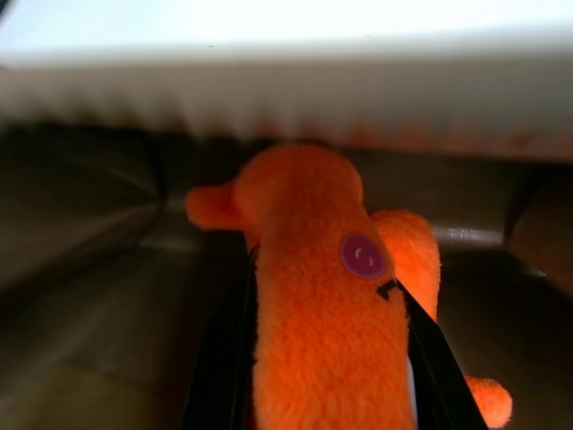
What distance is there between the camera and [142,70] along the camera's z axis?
0.101m

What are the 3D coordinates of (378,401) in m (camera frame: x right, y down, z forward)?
(0.017, 0.032, 0.061)

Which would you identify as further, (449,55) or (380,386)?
(449,55)

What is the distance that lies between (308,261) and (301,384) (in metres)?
0.024

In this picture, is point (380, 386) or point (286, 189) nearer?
point (380, 386)

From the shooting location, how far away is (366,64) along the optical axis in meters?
0.094

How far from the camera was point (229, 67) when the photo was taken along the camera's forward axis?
0.097 metres

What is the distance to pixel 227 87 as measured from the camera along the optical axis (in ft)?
0.343

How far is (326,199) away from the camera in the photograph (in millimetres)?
87

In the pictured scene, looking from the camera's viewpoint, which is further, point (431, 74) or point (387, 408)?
point (431, 74)

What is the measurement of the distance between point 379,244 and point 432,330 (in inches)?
0.84

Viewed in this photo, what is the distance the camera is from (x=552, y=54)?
0.324ft

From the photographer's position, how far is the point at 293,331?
2.58 inches

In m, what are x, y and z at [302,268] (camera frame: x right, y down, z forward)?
(0.004, 0.011, 0.074)

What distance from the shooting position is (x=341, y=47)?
0.092 metres

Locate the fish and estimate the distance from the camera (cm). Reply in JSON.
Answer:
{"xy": [331, 313], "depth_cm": 6.8}
